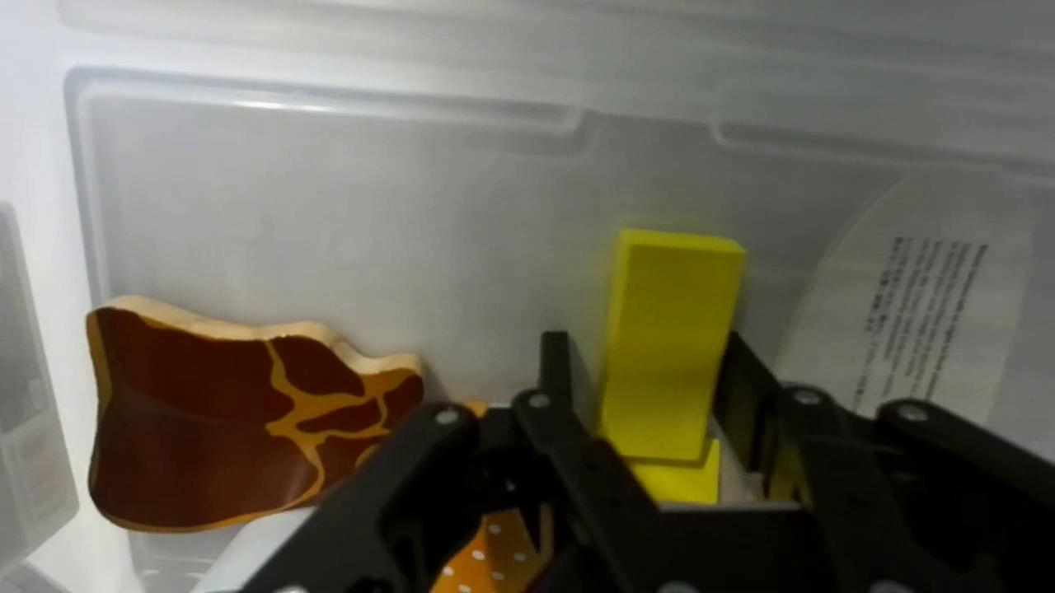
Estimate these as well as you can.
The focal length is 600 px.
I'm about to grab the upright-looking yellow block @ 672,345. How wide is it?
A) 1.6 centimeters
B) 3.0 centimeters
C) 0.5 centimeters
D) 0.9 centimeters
B
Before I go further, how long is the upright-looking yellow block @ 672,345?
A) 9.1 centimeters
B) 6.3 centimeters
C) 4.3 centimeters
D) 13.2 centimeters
B
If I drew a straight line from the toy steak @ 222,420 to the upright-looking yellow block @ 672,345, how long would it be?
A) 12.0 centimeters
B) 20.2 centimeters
A
